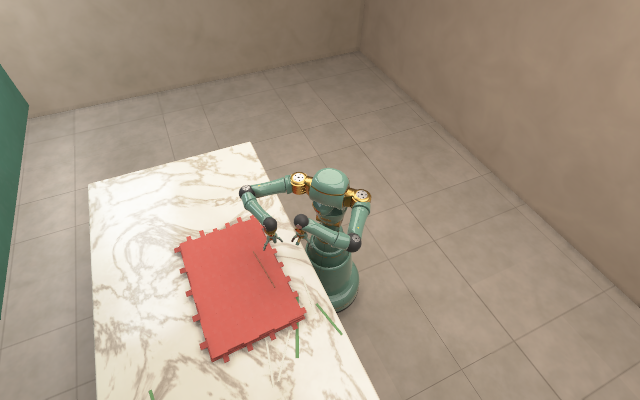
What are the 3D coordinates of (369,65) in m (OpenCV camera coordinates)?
(0.678, -1.843, 4.859)

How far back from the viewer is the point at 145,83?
4198mm

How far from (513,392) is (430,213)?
4.761ft

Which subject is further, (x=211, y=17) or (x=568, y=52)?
(x=211, y=17)

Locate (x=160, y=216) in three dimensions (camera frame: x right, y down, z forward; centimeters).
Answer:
(-96.4, 10.0, 214.3)

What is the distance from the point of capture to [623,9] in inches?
84.65

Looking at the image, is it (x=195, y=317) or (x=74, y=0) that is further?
(x=74, y=0)

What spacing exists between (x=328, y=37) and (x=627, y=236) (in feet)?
12.869

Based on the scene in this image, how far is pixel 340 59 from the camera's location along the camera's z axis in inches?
195.04

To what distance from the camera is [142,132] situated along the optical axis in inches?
150.52

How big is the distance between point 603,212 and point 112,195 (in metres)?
3.441

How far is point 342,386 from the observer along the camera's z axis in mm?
1547

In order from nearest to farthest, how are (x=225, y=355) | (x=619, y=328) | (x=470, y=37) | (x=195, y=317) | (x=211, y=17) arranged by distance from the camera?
1. (x=225, y=355)
2. (x=195, y=317)
3. (x=619, y=328)
4. (x=470, y=37)
5. (x=211, y=17)

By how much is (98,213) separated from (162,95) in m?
2.592

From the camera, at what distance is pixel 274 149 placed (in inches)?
144.93

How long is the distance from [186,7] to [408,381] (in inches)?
161.83

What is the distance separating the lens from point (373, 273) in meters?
2.749

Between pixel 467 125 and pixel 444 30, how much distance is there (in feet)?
3.170

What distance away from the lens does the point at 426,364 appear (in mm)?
2316

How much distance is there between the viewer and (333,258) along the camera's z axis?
216.9 cm

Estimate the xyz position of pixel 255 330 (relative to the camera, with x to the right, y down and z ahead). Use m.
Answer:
(-0.304, 0.615, 1.671)

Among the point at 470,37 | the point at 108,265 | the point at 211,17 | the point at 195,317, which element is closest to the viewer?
the point at 195,317

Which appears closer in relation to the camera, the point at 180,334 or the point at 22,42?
the point at 180,334
